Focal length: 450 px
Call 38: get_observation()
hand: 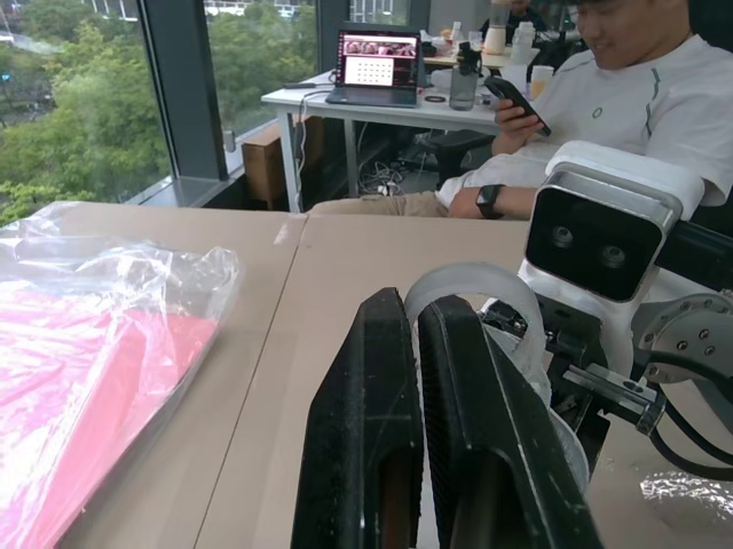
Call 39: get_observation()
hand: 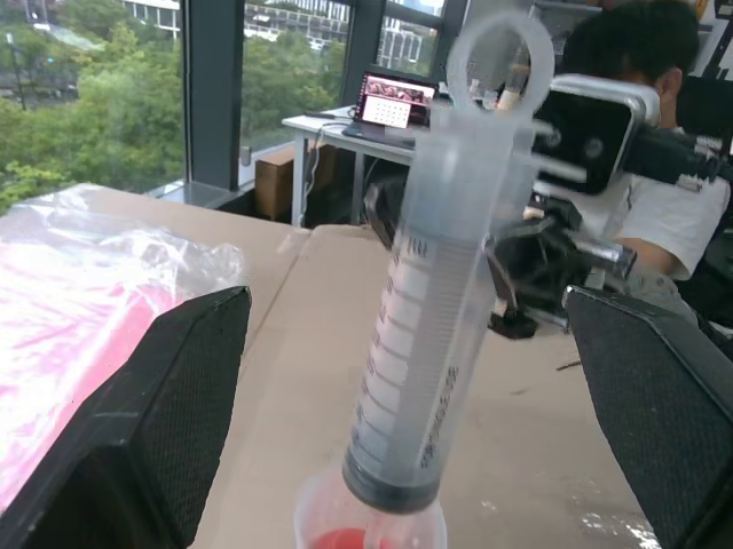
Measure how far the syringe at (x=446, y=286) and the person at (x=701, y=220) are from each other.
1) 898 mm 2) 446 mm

1

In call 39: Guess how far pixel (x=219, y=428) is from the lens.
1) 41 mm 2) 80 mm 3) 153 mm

2

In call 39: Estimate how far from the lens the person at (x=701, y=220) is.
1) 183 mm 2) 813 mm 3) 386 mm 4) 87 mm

2

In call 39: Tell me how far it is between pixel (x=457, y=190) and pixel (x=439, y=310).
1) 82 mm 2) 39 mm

2

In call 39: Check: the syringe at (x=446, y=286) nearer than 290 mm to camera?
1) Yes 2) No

1

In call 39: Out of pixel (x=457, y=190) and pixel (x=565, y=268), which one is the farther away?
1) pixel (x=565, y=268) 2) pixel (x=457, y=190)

1

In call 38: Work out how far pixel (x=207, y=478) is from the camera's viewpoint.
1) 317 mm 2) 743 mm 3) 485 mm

1

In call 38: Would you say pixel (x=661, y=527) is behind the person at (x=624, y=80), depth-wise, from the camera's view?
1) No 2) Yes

1

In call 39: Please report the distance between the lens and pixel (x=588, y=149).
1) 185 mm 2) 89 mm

1

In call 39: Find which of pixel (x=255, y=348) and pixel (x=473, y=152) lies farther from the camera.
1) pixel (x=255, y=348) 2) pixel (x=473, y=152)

1

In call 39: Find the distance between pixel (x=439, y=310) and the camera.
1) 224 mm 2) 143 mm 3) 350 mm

2

